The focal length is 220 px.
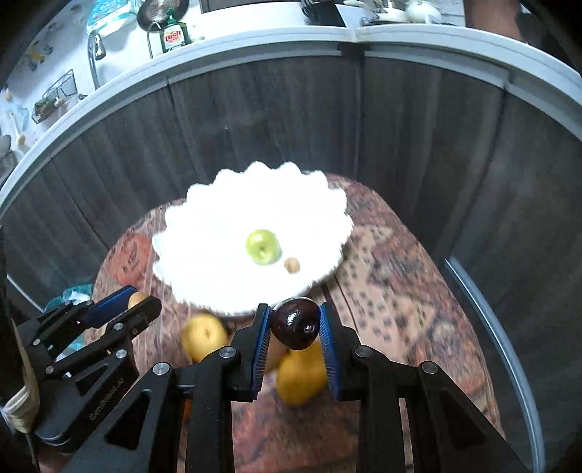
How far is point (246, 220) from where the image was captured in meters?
0.377

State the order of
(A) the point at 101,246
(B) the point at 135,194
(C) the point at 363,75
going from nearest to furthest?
1. (C) the point at 363,75
2. (B) the point at 135,194
3. (A) the point at 101,246

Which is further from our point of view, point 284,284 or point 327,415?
point 284,284

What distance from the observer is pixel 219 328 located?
21.5cm

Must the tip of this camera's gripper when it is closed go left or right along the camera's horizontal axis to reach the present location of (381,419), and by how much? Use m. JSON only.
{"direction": "right", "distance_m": 0.021}

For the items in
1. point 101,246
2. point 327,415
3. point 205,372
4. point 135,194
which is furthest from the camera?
point 101,246

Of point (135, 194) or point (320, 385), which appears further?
point (135, 194)

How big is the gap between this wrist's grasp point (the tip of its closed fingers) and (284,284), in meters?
0.157

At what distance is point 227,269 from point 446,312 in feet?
1.011

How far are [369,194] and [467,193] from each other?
19.1cm

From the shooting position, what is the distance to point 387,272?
0.277m

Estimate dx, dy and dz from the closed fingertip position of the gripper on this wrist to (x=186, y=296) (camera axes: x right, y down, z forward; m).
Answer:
(-0.122, 0.015, 0.097)

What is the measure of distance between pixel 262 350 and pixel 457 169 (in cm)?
37.3

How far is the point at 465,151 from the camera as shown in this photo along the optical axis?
241 mm

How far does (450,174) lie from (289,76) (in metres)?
0.391

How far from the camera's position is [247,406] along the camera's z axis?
194 millimetres

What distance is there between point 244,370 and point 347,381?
35mm

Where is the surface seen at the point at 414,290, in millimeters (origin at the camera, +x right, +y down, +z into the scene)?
(154, 52, 257)

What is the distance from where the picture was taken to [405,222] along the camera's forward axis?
18.38 inches

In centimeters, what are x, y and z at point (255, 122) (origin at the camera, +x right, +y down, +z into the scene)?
(-9.1, -29.8, 45.7)

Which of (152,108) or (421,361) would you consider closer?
(421,361)

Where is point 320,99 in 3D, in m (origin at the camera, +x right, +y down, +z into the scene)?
(0.064, -0.365, 0.452)

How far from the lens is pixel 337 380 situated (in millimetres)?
63

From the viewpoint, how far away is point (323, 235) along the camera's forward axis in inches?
12.38

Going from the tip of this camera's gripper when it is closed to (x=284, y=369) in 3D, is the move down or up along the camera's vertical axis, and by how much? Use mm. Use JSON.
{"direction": "down", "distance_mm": 79}

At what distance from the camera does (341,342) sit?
0.264 ft

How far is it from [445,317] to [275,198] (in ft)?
1.069
